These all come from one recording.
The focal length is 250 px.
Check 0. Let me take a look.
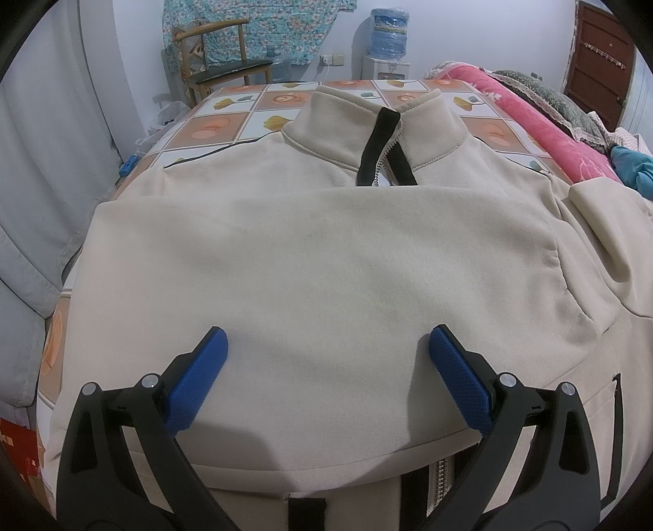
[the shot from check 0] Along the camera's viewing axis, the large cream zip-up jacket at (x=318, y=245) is 134 millimeters out.
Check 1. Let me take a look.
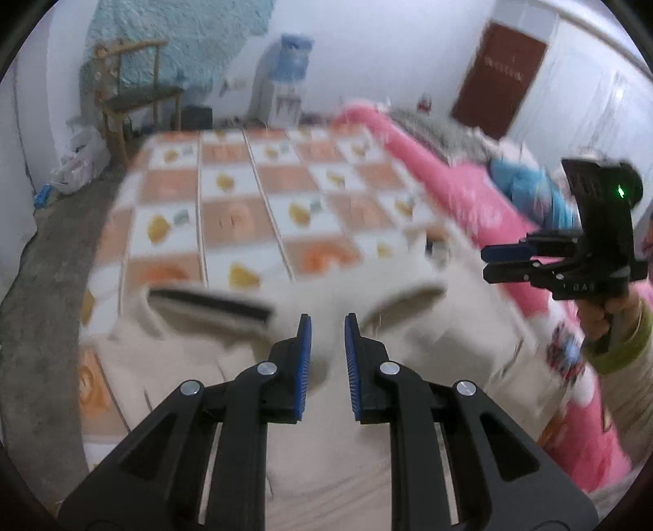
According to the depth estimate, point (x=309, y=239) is 332 millimeters from the camera.
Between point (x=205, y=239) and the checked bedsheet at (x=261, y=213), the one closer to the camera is point (x=205, y=239).
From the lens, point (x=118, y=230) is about 245 millimeters away.
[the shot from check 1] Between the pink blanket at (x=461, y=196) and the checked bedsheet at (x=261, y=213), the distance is 422 millimeters.
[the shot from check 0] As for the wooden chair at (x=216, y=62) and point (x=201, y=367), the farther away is the wooden chair at (x=216, y=62).
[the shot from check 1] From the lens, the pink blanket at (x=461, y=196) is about 488 millimeters away.
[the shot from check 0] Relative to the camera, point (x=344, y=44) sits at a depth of 1296 millimeters.
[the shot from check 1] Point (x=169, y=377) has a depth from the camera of 155 millimeters.
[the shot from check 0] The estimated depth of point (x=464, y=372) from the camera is 75 millimeters.
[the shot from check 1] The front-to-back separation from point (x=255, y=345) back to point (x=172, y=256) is 56 millimeters.
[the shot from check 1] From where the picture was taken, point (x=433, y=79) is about 1991 millimeters away.
